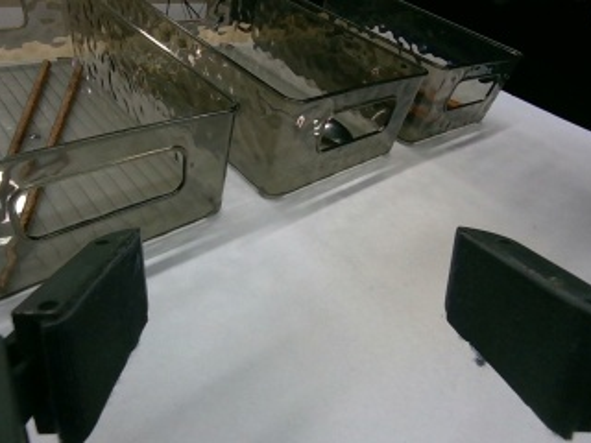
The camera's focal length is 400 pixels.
[request] If you measured from the camera, would the spot at x=446, y=218 or the spot at x=301, y=43 be closer?
[reply] spot at x=446, y=218
[request] Compare the depth of the spot at x=512, y=299 and the spot at x=244, y=23; which is closer to the camera?
[reply] spot at x=512, y=299
[request] If I'm looking through this camera, how far away is the spot at x=416, y=292 (centimeters)? Leave out the unit.
[reply] 25
[request] how far away is the spot at x=244, y=23 from the spot at x=577, y=244
Measure in centimeters. Leave out the unit.
[reply] 41
[request] Does the gap between the lens and the spot at x=348, y=168 exceed 50 centimeters?
[reply] no
[request] How far is the spot at x=577, y=244 from me, looking through this camera (centimeters)? Leave out the unit.
[reply] 33
[request] Estimate the true distance between the spot at x=446, y=218 and the spot at x=301, y=43. Measure in centimeters. Leave out the unit.
[reply] 24
[request] I need the actual distance from the spot at x=512, y=299 to the spot at x=416, y=292, not the on-screen one. Measure in centimeters. Leave out the unit.
[reply] 17
